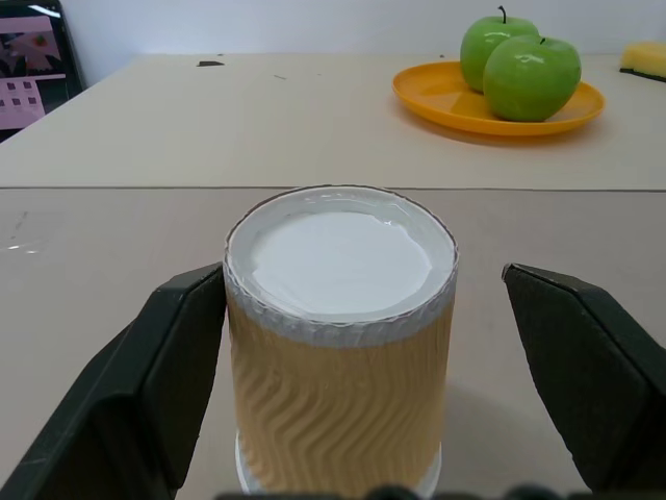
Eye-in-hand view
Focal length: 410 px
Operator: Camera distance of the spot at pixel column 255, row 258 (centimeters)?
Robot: 9.4 cm
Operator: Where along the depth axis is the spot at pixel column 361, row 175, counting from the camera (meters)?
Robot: 0.300 m
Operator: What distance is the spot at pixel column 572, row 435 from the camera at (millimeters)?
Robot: 75 mm
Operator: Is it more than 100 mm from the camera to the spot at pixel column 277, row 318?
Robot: no
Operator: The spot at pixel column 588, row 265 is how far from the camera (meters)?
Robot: 0.217 m
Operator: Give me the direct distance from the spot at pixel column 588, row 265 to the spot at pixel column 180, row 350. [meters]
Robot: 0.218 m
